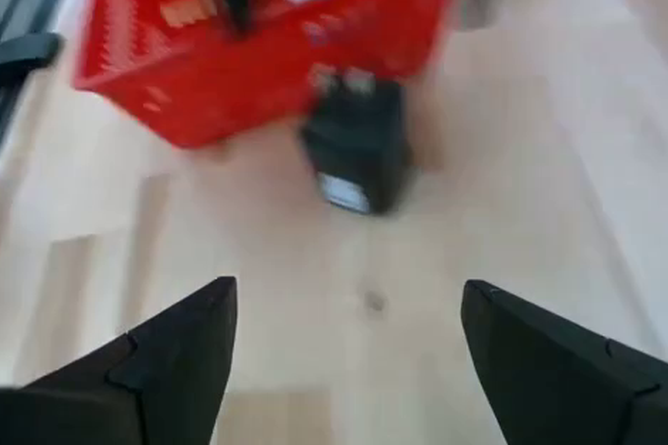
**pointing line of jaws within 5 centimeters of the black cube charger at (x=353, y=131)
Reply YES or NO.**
YES.

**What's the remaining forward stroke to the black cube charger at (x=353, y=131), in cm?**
4.9 centimeters.

